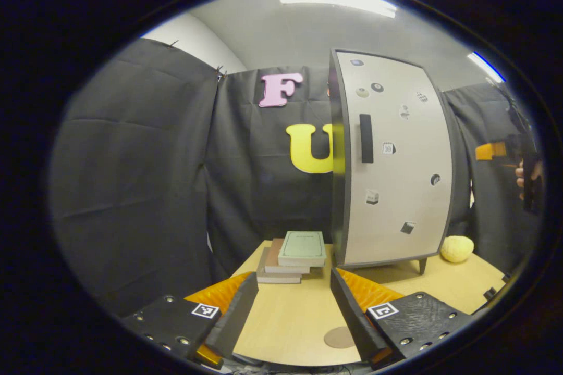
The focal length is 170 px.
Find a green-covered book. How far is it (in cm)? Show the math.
Position in the image: (303, 249)
Edges: (280, 248), (325, 248)
Span in the image = 325 - 280 = 45 px
Real span ≈ 18.0 cm
Distance from the camera = focal length · real span / span in the image = 170 · 18.0 / 45 = 68.0 cm
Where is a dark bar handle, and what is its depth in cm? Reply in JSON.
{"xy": [366, 123], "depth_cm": 39.7}
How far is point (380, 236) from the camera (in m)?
0.44
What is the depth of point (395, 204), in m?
0.42
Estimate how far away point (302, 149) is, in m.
0.92
